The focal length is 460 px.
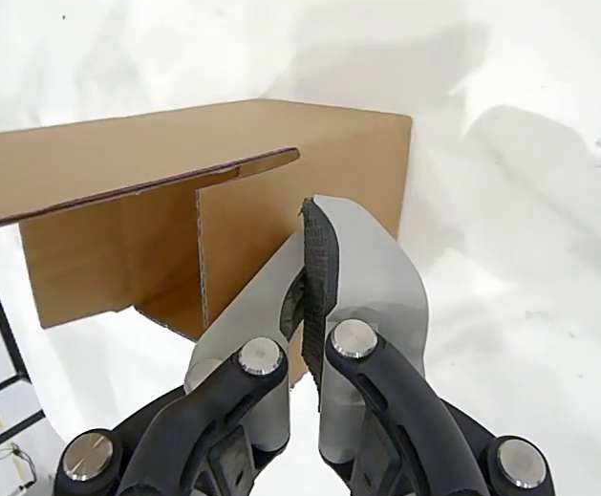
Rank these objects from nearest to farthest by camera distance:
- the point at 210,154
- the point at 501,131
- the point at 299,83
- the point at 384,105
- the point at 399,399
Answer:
the point at 399,399, the point at 210,154, the point at 501,131, the point at 384,105, the point at 299,83

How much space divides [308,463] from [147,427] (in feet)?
0.81

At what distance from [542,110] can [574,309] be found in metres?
0.07

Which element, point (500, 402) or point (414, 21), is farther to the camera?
point (500, 402)

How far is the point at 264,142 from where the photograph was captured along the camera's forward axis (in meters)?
0.14

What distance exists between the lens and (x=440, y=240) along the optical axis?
0.19 m

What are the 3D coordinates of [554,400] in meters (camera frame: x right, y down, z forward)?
(0.102, 0.064, 0.183)

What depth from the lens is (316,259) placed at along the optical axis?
108 millimetres

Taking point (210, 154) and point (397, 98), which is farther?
point (397, 98)

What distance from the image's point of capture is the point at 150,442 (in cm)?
6.9

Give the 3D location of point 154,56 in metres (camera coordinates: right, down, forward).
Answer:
(-0.084, -0.105, 0.252)

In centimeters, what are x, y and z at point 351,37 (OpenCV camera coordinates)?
(1.9, -8.5, 18.1)

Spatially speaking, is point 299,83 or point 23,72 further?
point 23,72

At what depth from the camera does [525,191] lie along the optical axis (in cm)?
16.3

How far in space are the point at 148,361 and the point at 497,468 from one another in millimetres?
345

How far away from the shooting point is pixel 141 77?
0.26m

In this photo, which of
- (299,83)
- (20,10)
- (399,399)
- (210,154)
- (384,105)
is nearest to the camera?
(399,399)

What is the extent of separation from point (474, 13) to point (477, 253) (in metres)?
0.09

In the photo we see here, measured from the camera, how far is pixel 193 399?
7.7 cm

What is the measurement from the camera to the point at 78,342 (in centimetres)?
43.5

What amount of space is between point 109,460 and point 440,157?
149 mm

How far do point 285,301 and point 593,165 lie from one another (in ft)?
0.38

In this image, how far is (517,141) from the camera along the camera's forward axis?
0.519 ft
